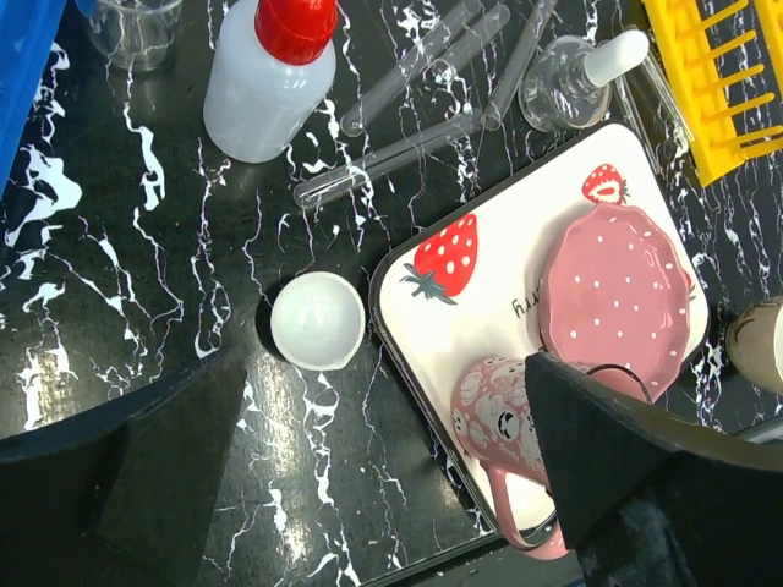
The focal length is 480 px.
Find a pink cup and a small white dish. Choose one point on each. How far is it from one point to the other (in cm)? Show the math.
Pink cup: at (496, 409), depth: about 32.7 cm
Small white dish: at (317, 322), depth: about 33.4 cm
Gap across the image: about 13.7 cm
Depth gap = 33.4 - 32.7 = 0.7 cm
Straight-line distance = sqrt(gap across the image^2 + depth gap^2) = sqrt(13.7^2 + 0.7^2) = 13.7 cm
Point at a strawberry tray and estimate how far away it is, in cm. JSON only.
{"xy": [491, 307], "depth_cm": 40.4}
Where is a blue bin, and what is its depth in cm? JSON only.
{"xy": [18, 73], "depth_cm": 25.3}
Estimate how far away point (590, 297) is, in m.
0.444
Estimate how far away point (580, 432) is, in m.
0.108
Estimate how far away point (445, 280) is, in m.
0.385
